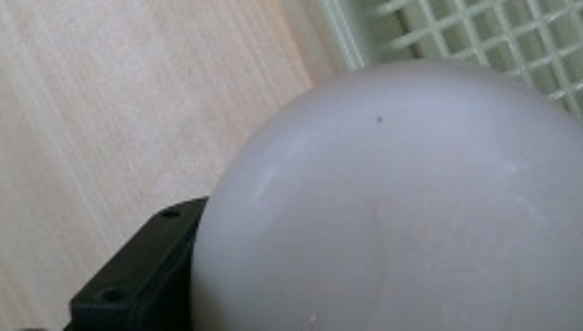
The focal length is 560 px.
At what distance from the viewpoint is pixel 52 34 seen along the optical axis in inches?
7.13

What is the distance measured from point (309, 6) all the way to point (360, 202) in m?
0.11

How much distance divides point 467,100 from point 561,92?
0.10m

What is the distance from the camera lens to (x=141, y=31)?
17.6cm

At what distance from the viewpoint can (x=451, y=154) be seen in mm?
64

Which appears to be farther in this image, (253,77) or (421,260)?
(253,77)

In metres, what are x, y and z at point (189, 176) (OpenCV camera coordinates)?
(-0.031, 0.004, 0.177)

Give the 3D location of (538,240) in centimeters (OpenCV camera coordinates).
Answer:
(2.9, 0.9, 6.3)

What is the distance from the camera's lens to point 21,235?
0.19 metres

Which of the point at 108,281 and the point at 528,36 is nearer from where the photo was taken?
the point at 108,281

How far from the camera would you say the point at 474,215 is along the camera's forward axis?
0.208 feet

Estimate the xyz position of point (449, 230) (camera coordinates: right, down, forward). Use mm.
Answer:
(19, 8, 64)

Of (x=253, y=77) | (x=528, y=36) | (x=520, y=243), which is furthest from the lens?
(x=253, y=77)

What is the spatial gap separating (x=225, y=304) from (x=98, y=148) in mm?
123

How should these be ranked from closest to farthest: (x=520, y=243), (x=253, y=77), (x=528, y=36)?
1. (x=520, y=243)
2. (x=528, y=36)
3. (x=253, y=77)

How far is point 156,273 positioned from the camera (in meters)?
0.07

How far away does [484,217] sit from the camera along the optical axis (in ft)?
0.21

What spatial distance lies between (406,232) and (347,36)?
3.09 inches

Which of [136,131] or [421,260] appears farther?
[136,131]

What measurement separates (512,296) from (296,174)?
3.0 cm

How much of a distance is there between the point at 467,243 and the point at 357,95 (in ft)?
0.07

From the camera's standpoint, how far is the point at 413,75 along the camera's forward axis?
7.0cm

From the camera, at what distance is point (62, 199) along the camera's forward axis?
18.5cm
